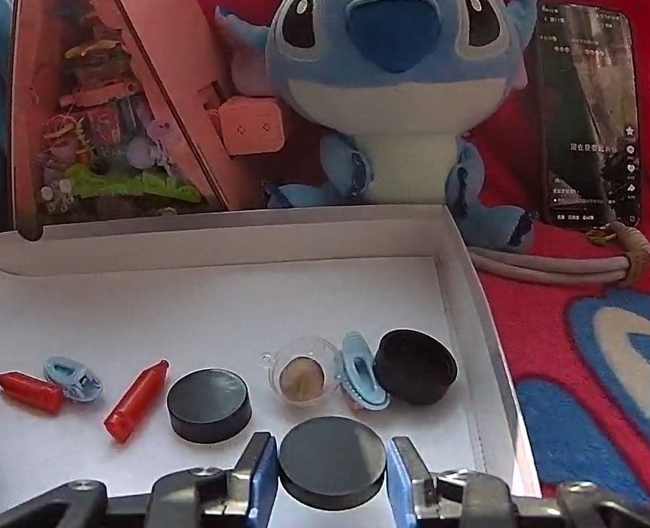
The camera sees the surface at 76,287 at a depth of 31.8 cm.
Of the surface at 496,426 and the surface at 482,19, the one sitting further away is the surface at 482,19.
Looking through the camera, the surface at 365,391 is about 21.5 cm away.
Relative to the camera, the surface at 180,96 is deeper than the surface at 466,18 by 4.6 cm.
